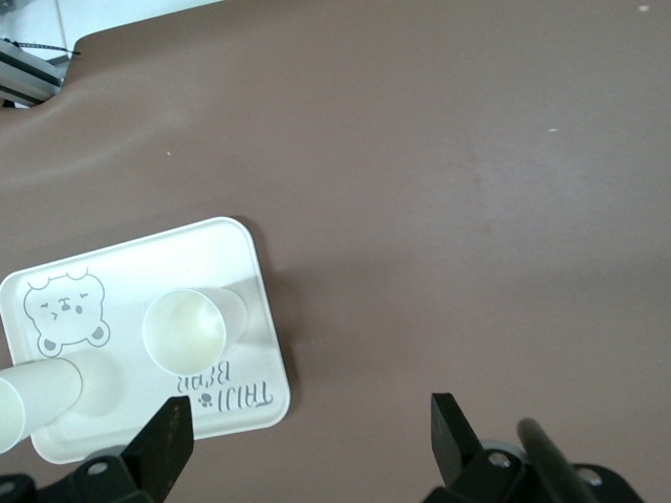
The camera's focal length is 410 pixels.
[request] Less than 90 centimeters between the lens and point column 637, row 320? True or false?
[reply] True
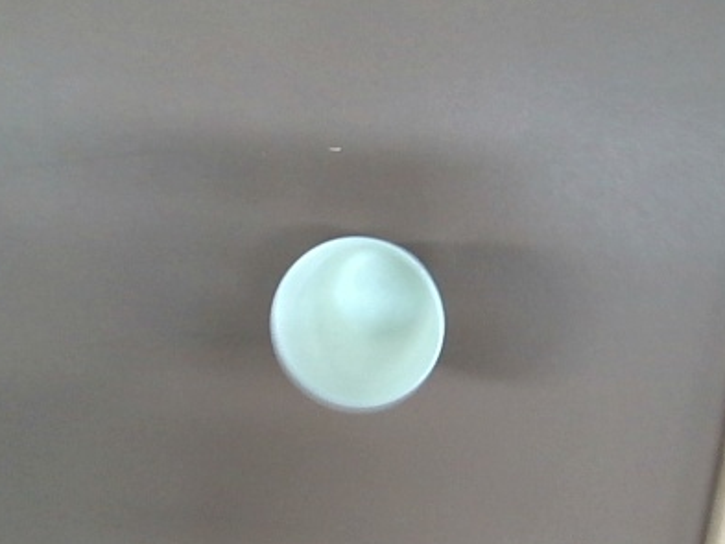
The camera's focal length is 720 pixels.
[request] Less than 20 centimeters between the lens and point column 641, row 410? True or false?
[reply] False
